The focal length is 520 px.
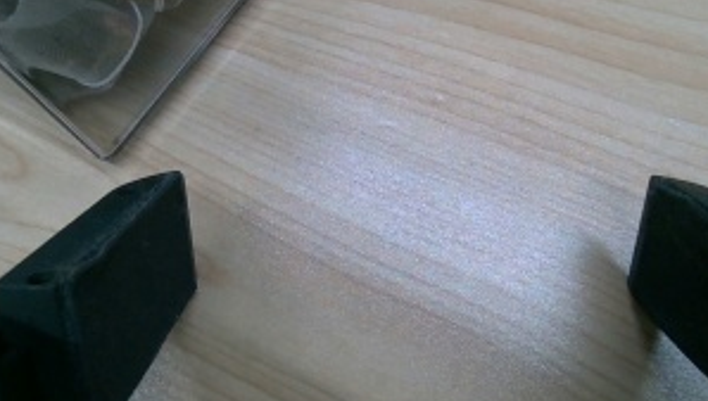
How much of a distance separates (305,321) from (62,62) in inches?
2.49

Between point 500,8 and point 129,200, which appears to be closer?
point 129,200

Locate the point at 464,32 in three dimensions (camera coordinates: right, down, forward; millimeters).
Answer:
(27, -41, 124)

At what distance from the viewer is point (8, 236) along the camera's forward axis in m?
0.105

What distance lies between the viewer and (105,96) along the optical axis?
102 mm

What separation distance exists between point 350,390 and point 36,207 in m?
0.074

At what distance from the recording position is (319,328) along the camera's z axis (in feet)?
0.319

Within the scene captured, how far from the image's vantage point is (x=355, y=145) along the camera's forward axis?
11.2cm

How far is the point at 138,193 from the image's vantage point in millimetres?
79

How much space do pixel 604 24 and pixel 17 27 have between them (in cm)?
12.4

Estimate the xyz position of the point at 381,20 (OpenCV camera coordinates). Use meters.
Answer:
(0.007, -0.045, 0.126)

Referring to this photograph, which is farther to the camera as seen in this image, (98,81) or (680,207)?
(98,81)

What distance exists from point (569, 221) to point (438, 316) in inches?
1.33

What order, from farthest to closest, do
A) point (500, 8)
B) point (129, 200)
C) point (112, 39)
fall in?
point (500, 8), point (112, 39), point (129, 200)

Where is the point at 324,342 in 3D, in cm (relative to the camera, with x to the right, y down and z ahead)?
(-0.5, 2.6, 9.6)

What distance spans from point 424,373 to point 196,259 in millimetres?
49

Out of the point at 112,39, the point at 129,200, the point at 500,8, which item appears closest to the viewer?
the point at 129,200

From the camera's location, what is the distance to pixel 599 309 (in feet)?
0.319

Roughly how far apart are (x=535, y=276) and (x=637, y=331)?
21 mm

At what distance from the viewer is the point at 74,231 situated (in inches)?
2.71

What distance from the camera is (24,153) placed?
113 mm

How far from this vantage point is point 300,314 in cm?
9.8
